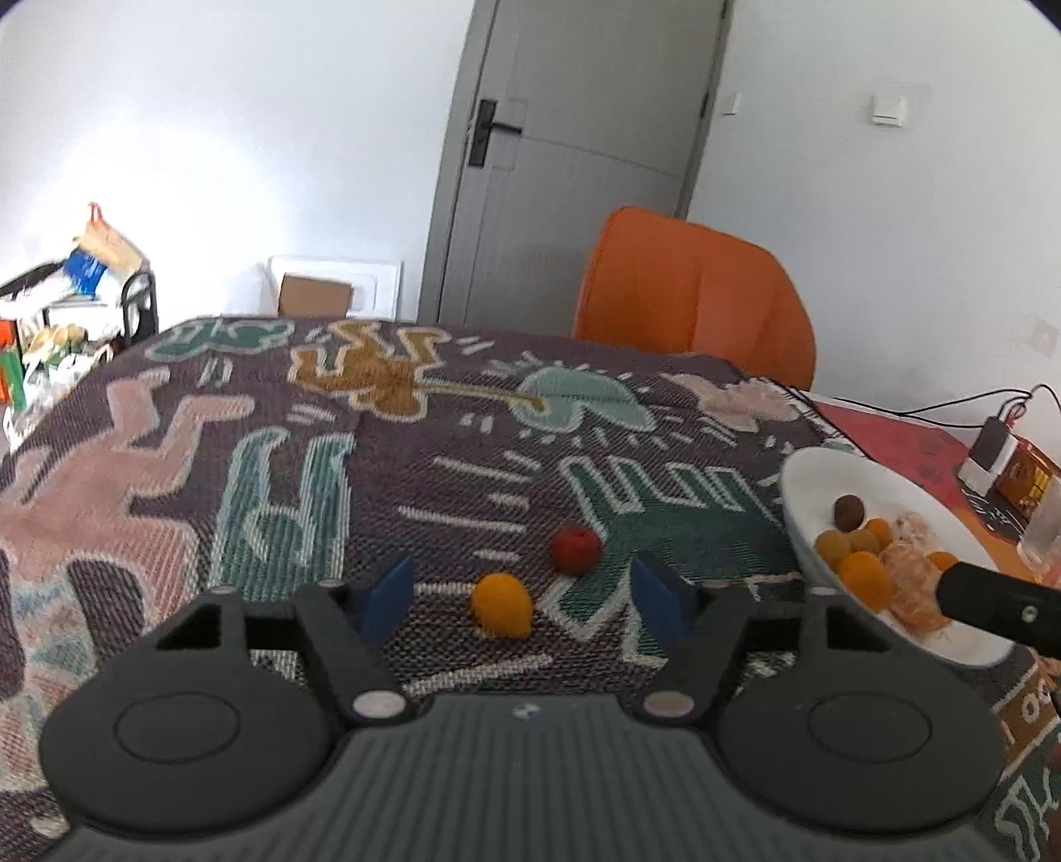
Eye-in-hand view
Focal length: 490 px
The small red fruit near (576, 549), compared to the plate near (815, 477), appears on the left side in the image.
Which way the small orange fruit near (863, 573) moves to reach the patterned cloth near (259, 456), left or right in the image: left.
